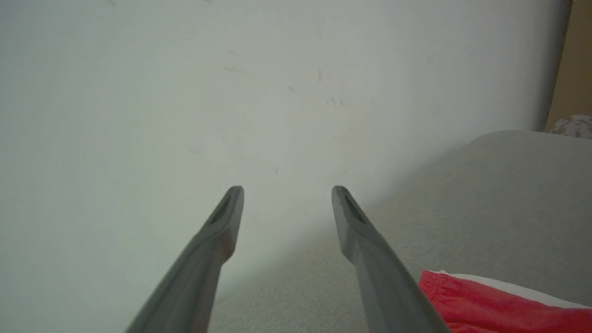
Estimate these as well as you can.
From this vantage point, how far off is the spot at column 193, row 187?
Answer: Around 0.37 metres
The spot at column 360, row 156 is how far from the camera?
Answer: Around 0.50 metres
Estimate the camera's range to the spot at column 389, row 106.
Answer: Around 0.49 metres
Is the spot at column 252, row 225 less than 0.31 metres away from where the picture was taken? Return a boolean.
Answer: False
